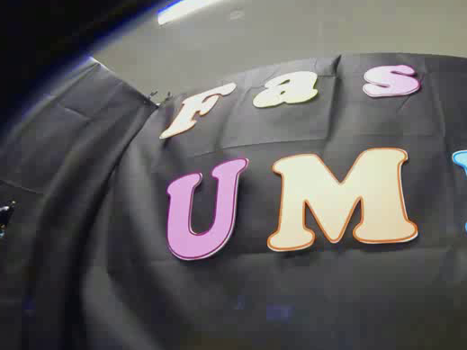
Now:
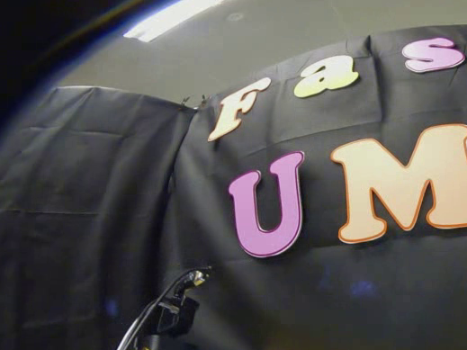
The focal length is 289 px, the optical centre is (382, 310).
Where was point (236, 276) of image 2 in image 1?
[159, 277]
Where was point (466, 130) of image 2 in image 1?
[402, 154]
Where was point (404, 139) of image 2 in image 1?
[344, 157]
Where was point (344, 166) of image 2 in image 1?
[283, 177]
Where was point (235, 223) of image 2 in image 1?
[167, 223]
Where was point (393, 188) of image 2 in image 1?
[326, 202]
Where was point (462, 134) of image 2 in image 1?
[397, 158]
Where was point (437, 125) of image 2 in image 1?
[377, 148]
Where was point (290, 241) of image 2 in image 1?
[218, 246]
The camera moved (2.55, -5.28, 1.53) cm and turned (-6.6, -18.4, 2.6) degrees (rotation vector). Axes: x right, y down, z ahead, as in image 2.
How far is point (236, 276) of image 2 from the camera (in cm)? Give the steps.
Same point in image 1: (159, 277)
Lens distortion: too large to triangulate
Depth ≈ 78.4 cm
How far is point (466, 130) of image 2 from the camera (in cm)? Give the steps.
Same point in image 1: (402, 154)
Lens distortion: too large to triangulate
Depth ≈ 54.9 cm
